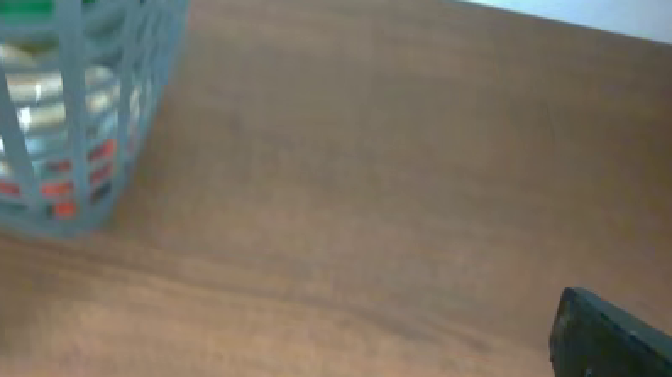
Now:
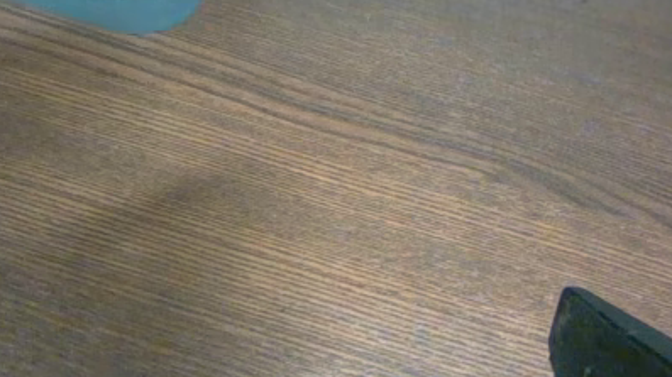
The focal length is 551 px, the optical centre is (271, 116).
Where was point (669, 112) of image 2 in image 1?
[485, 243]
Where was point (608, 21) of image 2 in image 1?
[444, 164]
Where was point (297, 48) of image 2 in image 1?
[193, 229]
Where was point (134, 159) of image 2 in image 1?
[68, 351]
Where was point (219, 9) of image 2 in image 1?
[131, 201]
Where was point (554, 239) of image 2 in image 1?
[387, 371]
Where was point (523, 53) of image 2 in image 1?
[374, 205]
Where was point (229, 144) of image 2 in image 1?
[140, 326]
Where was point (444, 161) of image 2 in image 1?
[306, 316]
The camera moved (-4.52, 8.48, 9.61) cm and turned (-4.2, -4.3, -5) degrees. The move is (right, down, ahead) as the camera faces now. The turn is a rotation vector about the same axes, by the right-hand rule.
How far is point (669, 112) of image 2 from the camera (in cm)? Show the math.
Match in image 1: (485, 243)
Lens distortion: small
Without the rotation = (485, 243) rotated by (4.2, 4.3, 5) degrees = (520, 225)
Shift in x = 520 - 669 = -149 px
Pixels from centre = 520 - 271 = 249 px
Depth = (focal length · move right - pixels from centre · move ahead) / shift = (551 · (-4.52) - 249 · 9.61) / (-149) = (-2490.52 - 2392.89) / (-149) = -4883.41 / (-149) = 32.8 cm
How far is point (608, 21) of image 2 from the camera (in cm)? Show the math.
Match in image 1: (444, 164)
Lens distortion: small
Without the rotation = (444, 164) rotated by (4.2, 4.3, 5) degrees = (486, 141)
Shift in x = 486 - 608 = -122 px
Pixels from centre = 486 - 271 = 215 px
Depth = (focal length · move right - pixels from centre · move ahead) / shift = (551 · (-4.52) - 215 · 9.61) / (-122) = (-2490.52 - 2066.15) / (-122) = -4556.67 / (-122) = 37.3 cm
